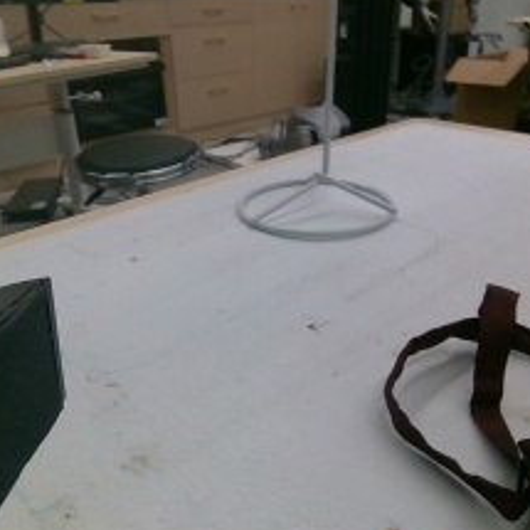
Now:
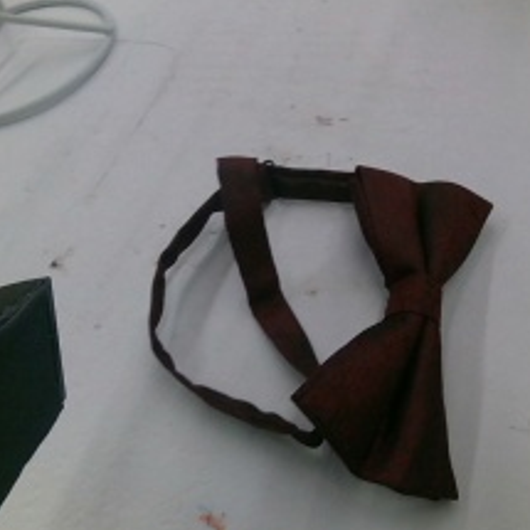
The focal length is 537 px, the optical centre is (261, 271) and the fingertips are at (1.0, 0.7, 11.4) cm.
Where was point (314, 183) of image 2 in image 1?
out of view
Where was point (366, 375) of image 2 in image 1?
out of view
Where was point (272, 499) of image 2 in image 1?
out of view
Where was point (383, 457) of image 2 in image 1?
out of view
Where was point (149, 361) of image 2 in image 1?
[372, 410]
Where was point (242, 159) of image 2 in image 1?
[507, 289]
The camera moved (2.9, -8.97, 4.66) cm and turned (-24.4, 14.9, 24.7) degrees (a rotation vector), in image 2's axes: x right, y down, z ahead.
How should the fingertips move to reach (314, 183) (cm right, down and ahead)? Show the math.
In image 1: out of view, so can't triangulate
Depth ≈ 23.5 cm
Right of the camera = (x - centre x) * depth / focal length = (314 - 261) * 23.5 / 537 = 2.3 cm
Down from the camera = (y - centre y) * depth / focal length = (183 - 271) * 23.5 / 537 = -3.9 cm
Offset = (right, down, depth) - fingertips = (2.3, -3.9, 23.5) - (1.0, 0.7, 11.4) = (1.3, -4.6, 12.1) cm
Would closing now pinch that exact spot? no
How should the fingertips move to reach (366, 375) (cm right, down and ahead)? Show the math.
In image 1: out of view, so can't triangulate
Depth ≈ 15.9 cm
Right of the camera = (x - centre x) * depth / focal length = (366 - 261) * 15.9 / 537 = 3.1 cm
Down from the camera = (y - centre y) * depth / focal length = (375 - 271) * 15.9 / 537 = 3.1 cm
Offset = (right, down, depth) - fingertips = (3.1, 3.1, 15.9) - (1.0, 0.7, 11.4) = (2.1, 2.4, 4.5) cm
Would closing now pinch that exact spot? no
